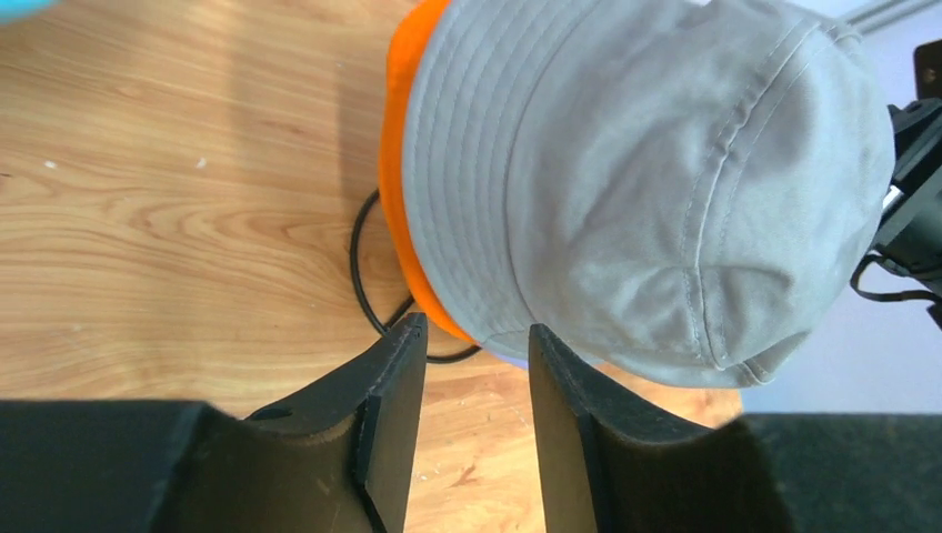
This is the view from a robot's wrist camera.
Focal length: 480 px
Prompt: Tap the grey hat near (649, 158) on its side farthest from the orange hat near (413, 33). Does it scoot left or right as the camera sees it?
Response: left

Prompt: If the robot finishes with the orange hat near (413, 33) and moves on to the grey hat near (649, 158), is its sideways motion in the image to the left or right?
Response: right

